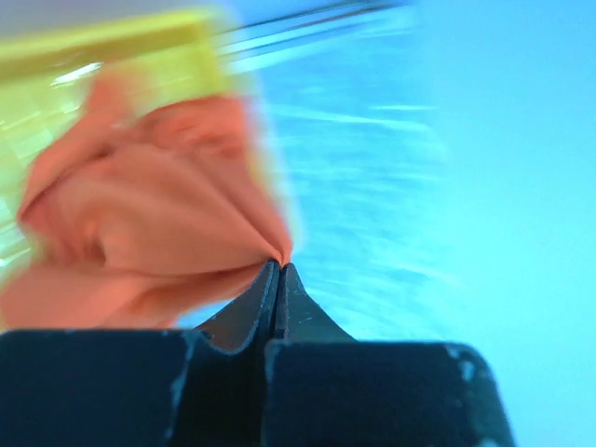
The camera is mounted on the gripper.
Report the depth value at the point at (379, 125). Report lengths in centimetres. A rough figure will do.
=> 57 centimetres
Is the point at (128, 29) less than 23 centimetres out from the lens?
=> No
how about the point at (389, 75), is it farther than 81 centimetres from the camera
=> No
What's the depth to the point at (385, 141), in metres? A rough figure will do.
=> 0.58 metres
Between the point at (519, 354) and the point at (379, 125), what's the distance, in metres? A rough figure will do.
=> 0.47 metres
